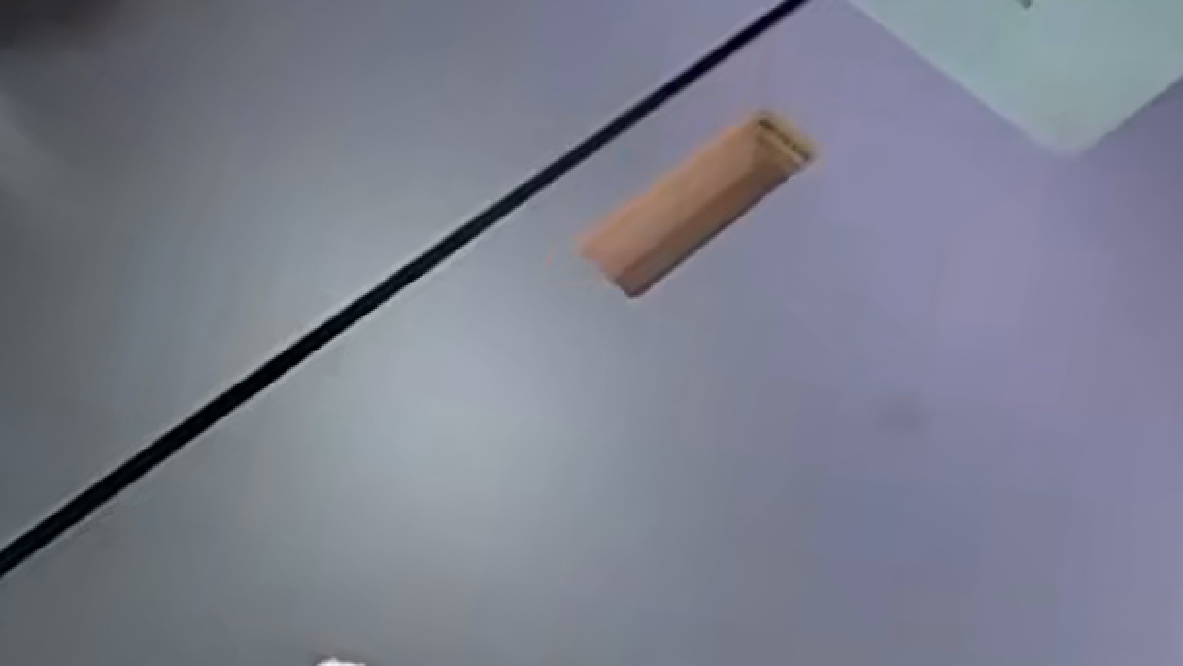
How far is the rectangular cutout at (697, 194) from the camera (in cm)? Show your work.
Endpoints: (599, 274), (794, 129)
Real span ≈ 12.7 cm
Span in the image = √((794 - 599)² + (274 - 129)²) = 243 px
Focal length ≈ 1540 px
Depth = focal length × real span / span in the image = 1540 × 12.7 / 243 = 80.5 cm
